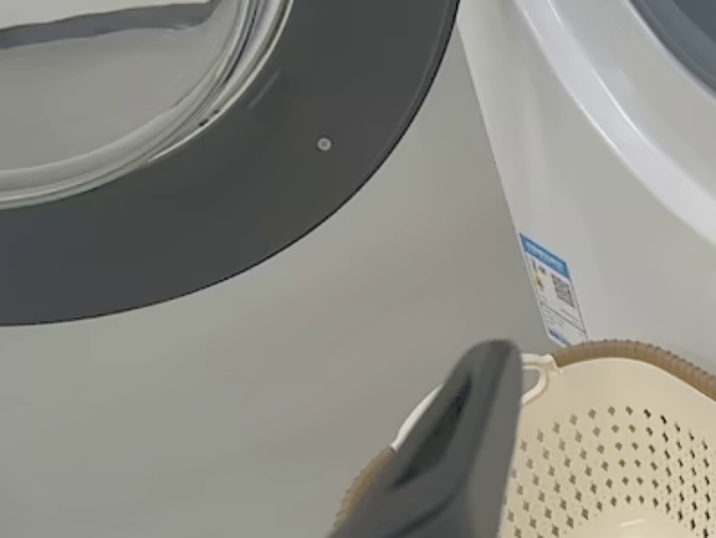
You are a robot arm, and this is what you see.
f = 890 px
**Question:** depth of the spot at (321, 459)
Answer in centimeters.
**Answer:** About 76 cm.

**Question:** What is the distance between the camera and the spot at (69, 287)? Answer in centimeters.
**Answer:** About 55 cm.

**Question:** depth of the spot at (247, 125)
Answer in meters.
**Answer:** About 0.51 m.

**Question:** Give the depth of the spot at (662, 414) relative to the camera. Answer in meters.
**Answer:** About 0.54 m.

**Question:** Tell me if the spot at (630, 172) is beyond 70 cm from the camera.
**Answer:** No.

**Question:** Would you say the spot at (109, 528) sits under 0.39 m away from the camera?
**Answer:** No.

